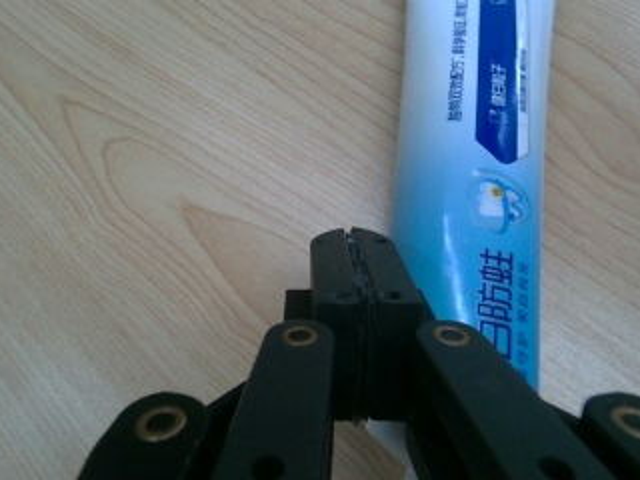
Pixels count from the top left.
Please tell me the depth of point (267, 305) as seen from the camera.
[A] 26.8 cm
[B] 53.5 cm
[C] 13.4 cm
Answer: [C]
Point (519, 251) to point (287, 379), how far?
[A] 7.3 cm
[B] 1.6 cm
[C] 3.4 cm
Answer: [A]
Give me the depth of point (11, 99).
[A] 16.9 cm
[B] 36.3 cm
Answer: [A]
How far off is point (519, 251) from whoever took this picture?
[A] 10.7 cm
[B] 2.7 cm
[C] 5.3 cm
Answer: [A]
